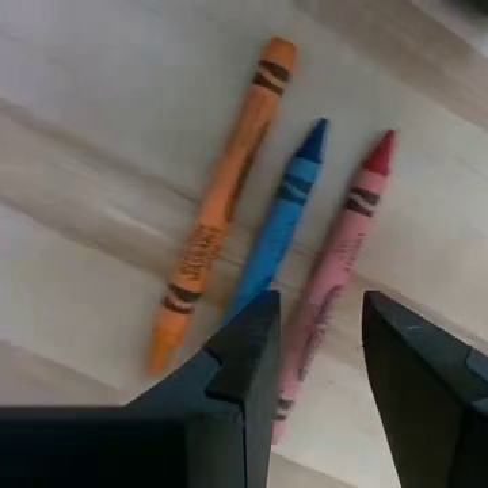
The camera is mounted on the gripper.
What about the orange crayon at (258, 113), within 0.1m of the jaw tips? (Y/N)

Y.

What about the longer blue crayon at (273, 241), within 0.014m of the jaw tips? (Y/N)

N.

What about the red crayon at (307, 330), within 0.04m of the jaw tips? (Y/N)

Y.

